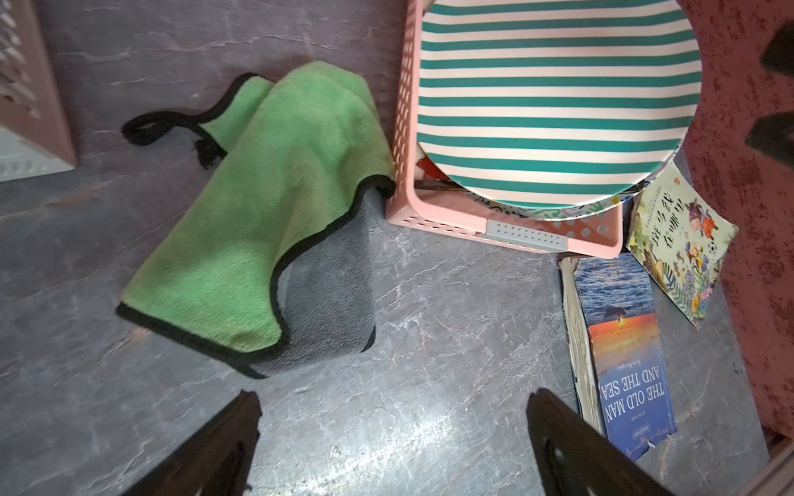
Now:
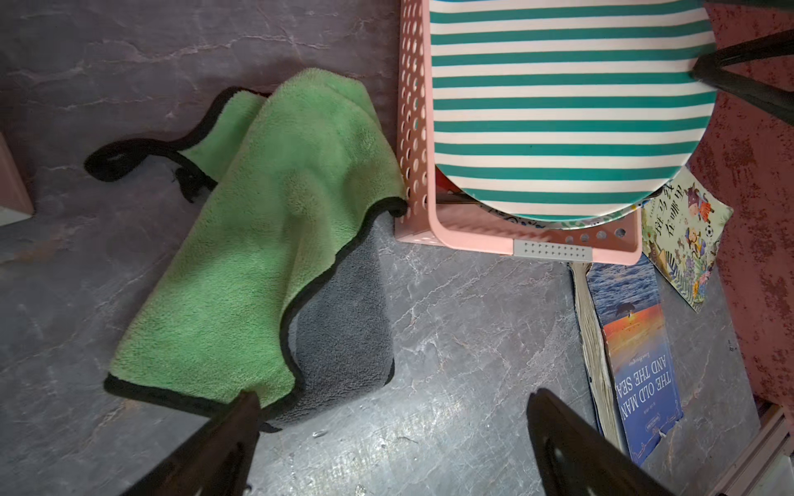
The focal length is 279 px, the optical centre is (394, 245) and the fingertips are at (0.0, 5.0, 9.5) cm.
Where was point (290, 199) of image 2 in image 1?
[290, 171]
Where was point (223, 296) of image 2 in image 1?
[225, 251]
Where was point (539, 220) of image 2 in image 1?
[520, 208]
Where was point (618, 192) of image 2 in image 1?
[600, 184]
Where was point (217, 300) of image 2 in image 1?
[219, 253]
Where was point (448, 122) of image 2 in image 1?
[438, 117]
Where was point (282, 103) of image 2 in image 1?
[289, 87]
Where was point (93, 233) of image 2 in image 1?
[122, 188]
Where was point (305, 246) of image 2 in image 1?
[299, 211]
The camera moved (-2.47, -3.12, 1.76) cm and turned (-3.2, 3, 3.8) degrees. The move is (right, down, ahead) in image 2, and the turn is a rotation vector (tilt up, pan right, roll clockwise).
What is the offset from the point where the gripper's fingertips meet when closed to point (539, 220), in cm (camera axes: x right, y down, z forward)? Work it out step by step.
In image 1: (520, 208)
Lens distortion: small
Without the rotation = (520, 208) rotated by (3.2, -3, -3.8) degrees = (501, 185)
Shift in x = 501 - 539 = -38 px
Pixels from centre = 501 - 394 = 107 px
Depth = (focal length * move right - pixels from centre * move ahead) / shift = (279 * (-2.47) - 107 * 1.76) / (-38) = (-689.13 - 188.32) / (-38) = -877.45 / (-38) = 23.1 cm
Right of the camera = (x - centre x) * depth / focal length = (539 - 394) * 23.1 / 279 = 12.0 cm
Down from the camera = (y - centre y) * depth / focal length = (220 - 245) * 23.1 / 279 = -2.1 cm
Offset = (right, down, depth) - fingertips = (12.0, -2.1, 23.1) - (0.0, 5.0, 9.5) = (12.0, -7.1, 13.6) cm
Between the fingers? no
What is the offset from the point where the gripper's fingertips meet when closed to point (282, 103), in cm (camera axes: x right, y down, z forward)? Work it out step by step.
In image 1: (289, 87)
Lens distortion: small, but non-square pixels can throw off triangulation
Estimated depth ~ 18.7 cm
Right of the camera ~ -7.5 cm
Down from the camera ~ -8.9 cm
Offset = (right, down, depth) - fingertips = (-7.5, -8.9, 18.7) - (0.0, 5.0, 9.5) = (-7.5, -13.9, 9.2) cm
Between the fingers? no
